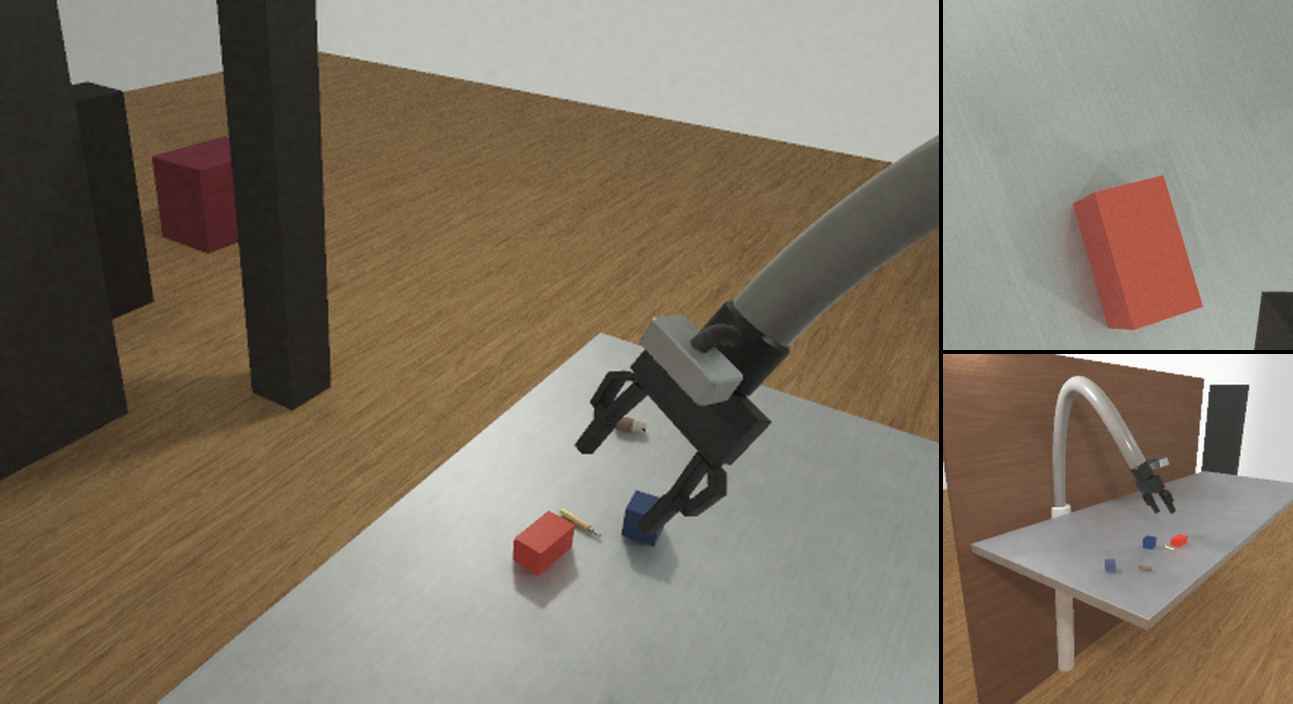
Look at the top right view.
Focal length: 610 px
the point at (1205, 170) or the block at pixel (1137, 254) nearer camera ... the block at pixel (1137, 254)
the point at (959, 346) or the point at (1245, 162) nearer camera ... the point at (959, 346)
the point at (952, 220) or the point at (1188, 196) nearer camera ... the point at (952, 220)
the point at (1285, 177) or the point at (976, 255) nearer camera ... the point at (976, 255)
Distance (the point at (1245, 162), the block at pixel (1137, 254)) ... 8.4 centimeters
